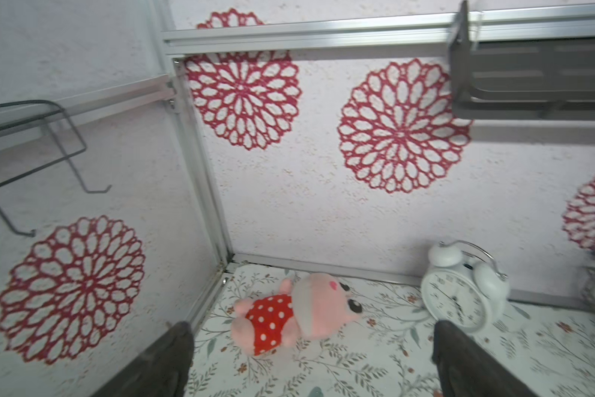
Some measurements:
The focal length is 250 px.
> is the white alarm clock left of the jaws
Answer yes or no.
no
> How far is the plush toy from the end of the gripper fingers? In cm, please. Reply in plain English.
I'd put it at 31.2 cm.
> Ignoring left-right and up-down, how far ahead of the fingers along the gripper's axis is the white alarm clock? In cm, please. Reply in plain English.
The white alarm clock is 21.5 cm ahead.
